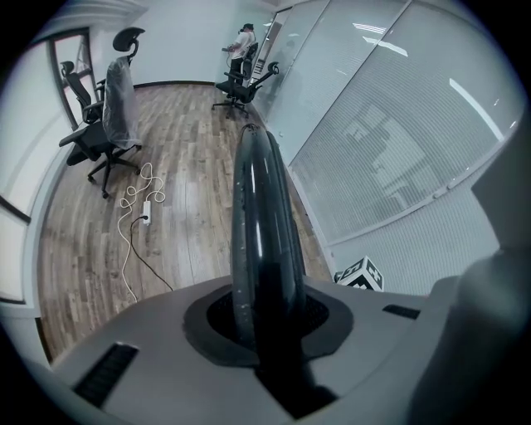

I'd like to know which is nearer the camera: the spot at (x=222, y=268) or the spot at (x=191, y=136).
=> The spot at (x=222, y=268)
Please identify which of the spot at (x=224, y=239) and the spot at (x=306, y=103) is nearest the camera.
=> The spot at (x=224, y=239)
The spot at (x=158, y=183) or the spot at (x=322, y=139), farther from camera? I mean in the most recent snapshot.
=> The spot at (x=322, y=139)
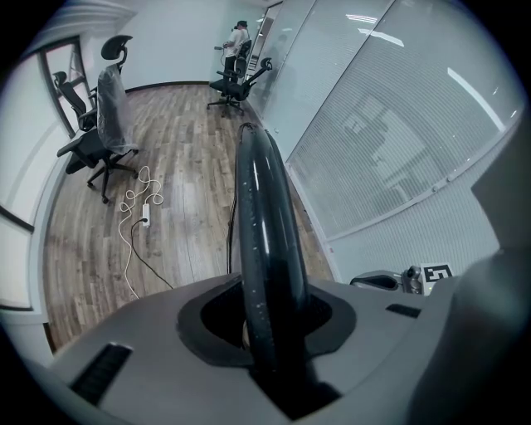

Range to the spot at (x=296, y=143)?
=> 137 centimeters
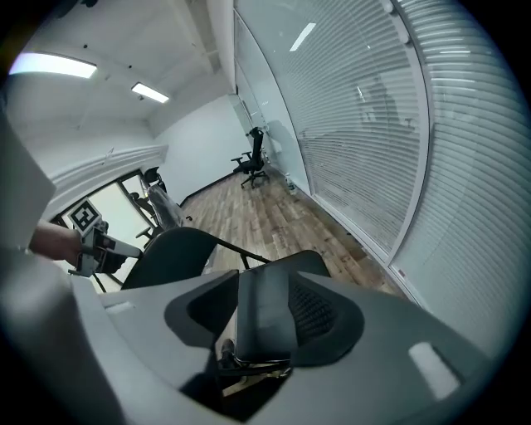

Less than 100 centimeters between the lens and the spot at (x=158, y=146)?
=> Nope
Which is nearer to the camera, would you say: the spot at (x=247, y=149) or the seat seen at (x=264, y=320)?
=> The seat seen at (x=264, y=320)
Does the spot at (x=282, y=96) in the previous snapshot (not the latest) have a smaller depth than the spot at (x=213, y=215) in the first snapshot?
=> Nope
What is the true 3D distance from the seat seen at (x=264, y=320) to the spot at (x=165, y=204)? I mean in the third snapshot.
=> 161 centimeters
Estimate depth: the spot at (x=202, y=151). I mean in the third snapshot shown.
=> 382 centimeters
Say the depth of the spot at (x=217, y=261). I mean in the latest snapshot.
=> 131 centimeters
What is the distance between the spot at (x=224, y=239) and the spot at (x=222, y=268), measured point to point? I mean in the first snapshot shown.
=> 23 centimeters
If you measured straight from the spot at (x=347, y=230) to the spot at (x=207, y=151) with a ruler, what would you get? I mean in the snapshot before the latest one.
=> 172 centimeters
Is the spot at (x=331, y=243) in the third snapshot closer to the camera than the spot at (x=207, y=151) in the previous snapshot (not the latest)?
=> Yep
